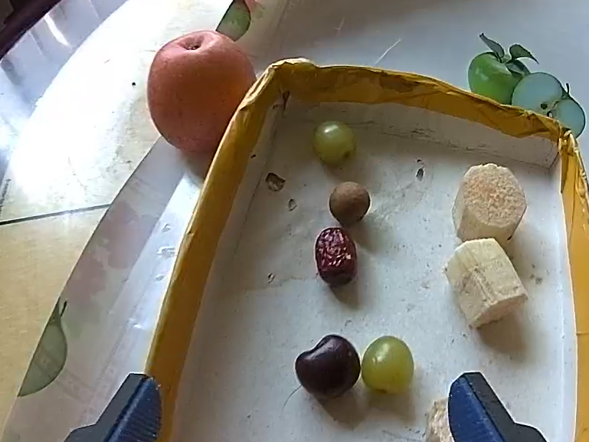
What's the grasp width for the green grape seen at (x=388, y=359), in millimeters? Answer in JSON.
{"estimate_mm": 23}

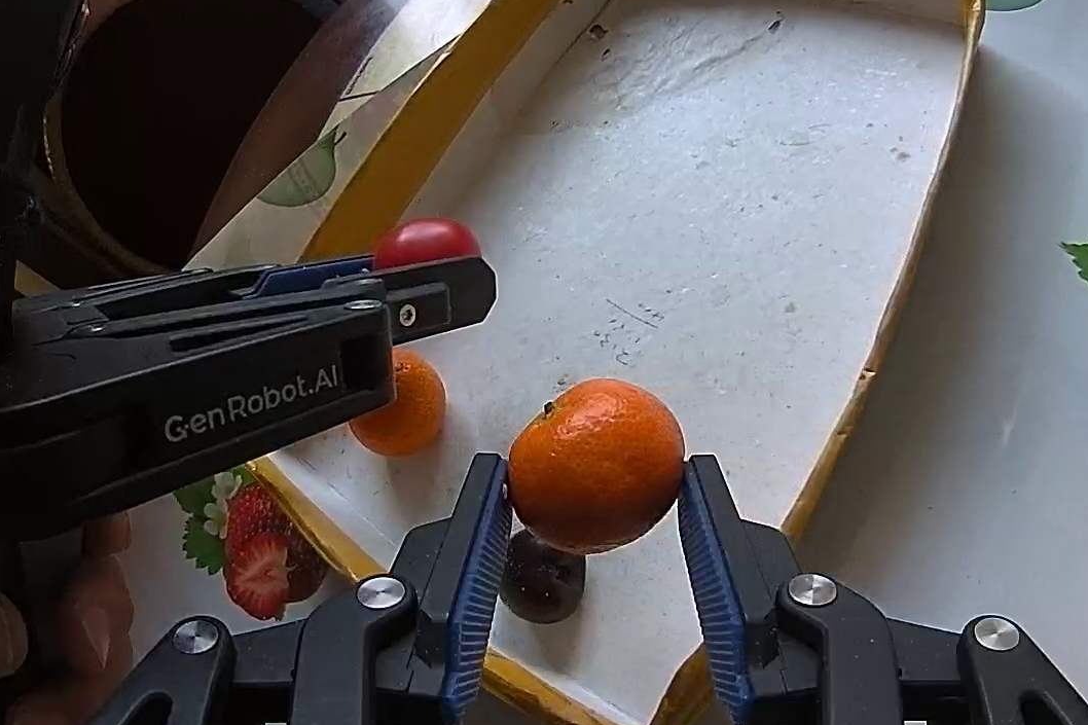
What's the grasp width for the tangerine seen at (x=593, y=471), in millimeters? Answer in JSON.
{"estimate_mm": 34}

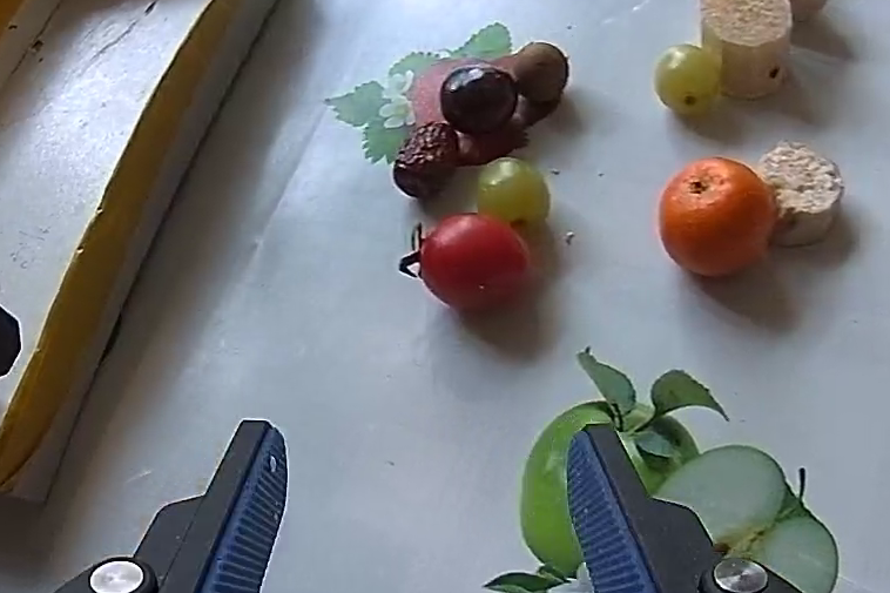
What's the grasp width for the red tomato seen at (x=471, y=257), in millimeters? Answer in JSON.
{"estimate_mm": 32}

